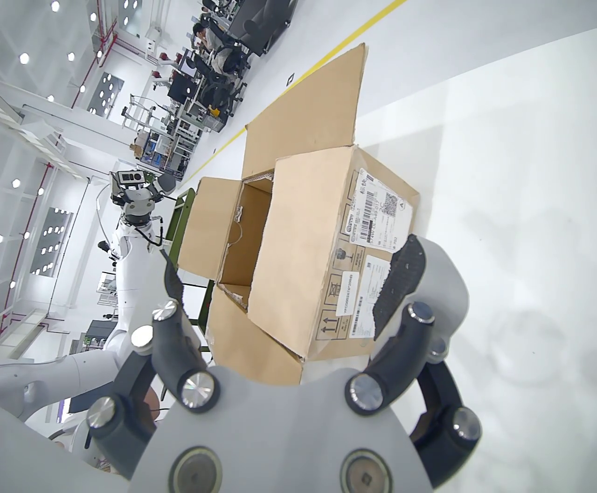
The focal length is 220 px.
From the look of it, point (x=465, y=180) is 0.3m from the camera.
From the look of it, point (x=70, y=130) is 4.3m from the camera.
Relative to the camera, point (x=300, y=66) sits at a depth of 2.2m.
The estimated depth of point (x=169, y=14) from the camera is 4.4m.
Of the two, point (x=181, y=169) and point (x=159, y=350), the one nearest the camera is point (x=159, y=350).
The camera is separated from point (x=69, y=71) by 4.5m.
As the crow flies, point (x=169, y=14) to point (x=300, y=66) is 4.6m.
